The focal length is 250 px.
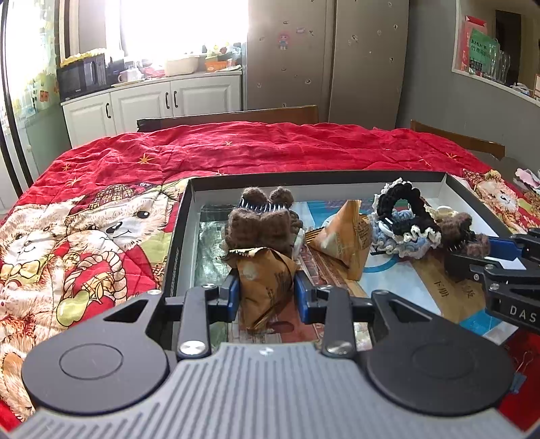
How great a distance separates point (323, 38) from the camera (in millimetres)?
1019

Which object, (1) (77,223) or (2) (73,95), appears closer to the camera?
(1) (77,223)

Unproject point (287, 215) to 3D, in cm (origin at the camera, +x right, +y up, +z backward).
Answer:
(1.4, -0.1, -17.4)

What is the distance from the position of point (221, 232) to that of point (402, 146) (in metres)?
0.401

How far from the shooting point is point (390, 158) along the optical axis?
385 mm

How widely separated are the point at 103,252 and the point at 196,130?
30.6 cm

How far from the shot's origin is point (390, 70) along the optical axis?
1132 millimetres

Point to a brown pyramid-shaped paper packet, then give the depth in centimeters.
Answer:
(265, 280), 12.5 centimeters

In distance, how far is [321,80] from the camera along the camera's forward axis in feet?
3.790

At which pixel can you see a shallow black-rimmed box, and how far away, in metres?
[182, 216], 0.192 metres

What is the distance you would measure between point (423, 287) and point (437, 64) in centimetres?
138.6

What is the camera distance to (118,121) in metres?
1.433

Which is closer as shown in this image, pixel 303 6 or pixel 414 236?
pixel 414 236

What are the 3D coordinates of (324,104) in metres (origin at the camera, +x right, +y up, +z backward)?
(0.304, 0.592, -1.232)

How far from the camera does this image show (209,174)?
0.315 meters

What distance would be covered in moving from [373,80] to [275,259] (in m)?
1.417

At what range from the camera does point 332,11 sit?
92.8 cm

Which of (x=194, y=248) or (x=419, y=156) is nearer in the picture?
(x=194, y=248)

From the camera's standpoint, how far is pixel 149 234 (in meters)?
0.221
